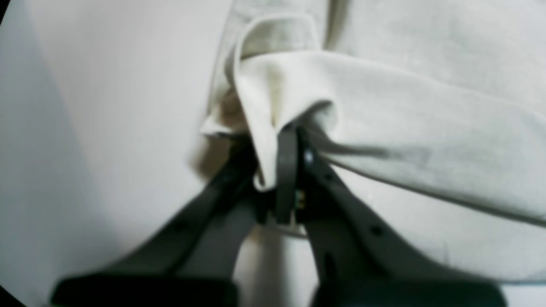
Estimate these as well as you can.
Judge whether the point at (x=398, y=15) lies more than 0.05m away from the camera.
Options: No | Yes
Yes

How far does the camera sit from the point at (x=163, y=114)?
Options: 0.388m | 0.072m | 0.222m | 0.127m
0.127m

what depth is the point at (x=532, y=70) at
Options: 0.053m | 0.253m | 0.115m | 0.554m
0.115m

